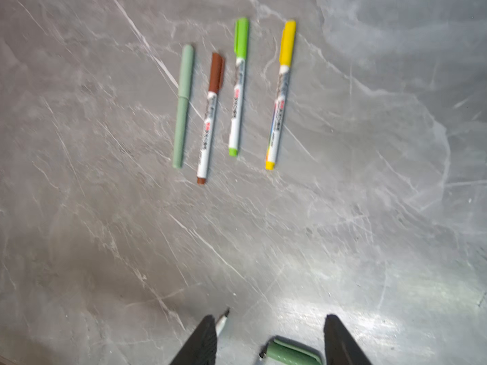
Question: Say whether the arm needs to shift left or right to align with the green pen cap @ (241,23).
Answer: left

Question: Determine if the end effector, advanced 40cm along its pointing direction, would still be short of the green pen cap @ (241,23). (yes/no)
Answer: No.

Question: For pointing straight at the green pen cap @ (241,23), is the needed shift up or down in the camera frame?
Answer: up

